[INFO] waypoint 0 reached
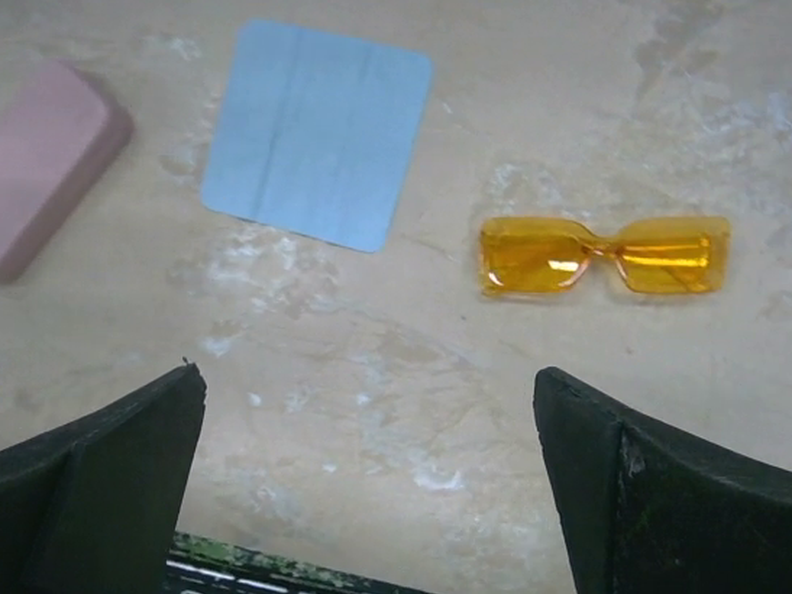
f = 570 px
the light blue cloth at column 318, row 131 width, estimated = 13.9 cm.
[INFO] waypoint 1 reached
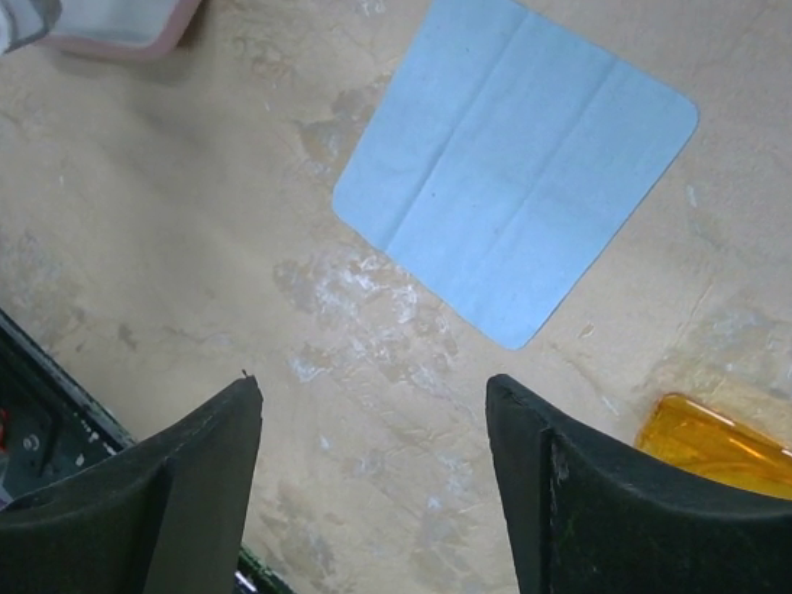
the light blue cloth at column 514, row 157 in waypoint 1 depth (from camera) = 27.3 cm.
